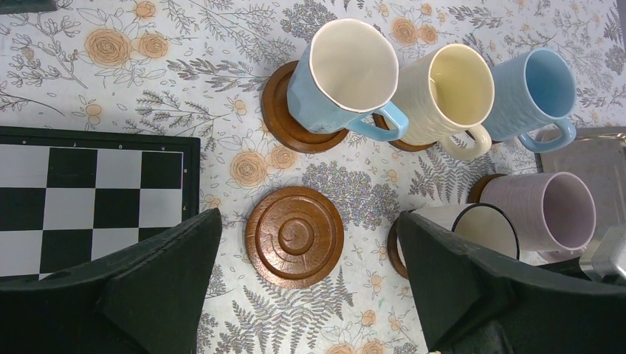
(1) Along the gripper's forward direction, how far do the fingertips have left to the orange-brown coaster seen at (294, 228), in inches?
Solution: 4.0 inches.
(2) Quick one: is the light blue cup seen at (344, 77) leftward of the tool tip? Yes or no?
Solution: No.
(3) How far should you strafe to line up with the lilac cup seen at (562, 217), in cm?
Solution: Right by 31.5 centimetres.
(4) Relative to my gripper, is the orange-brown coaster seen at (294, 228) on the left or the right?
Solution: Left.
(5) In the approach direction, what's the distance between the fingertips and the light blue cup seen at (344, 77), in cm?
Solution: 21.5 centimetres.
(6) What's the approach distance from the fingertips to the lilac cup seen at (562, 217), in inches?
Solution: 5.4 inches.
